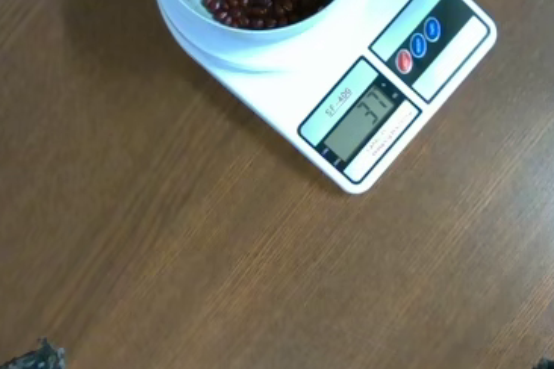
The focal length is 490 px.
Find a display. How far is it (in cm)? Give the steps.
Position in the image: (370, 111)
Opposite edges: (335, 152), (384, 94)
Size in the image = √((384 - 335)² + (152 - 94)²) = 76 px
True size ≈ 5.1 cm
Depth = focal length · true size / size in the image = 490 · 5.1 / 76 = 32.9 cm
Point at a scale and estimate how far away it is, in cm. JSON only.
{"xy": [347, 85], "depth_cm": 32.7}
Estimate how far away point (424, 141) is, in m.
0.346
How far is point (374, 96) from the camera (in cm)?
32.9
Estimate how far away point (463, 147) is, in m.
0.345
